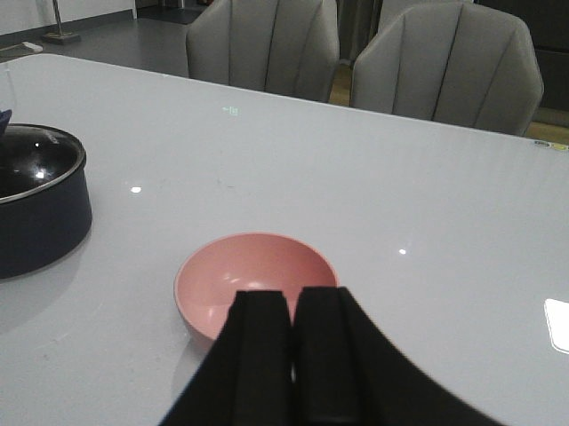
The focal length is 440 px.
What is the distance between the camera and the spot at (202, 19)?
about 131.7 centimetres
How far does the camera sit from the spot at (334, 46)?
about 122.1 centimetres
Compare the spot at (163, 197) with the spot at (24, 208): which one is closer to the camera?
the spot at (24, 208)
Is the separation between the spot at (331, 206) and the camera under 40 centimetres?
no
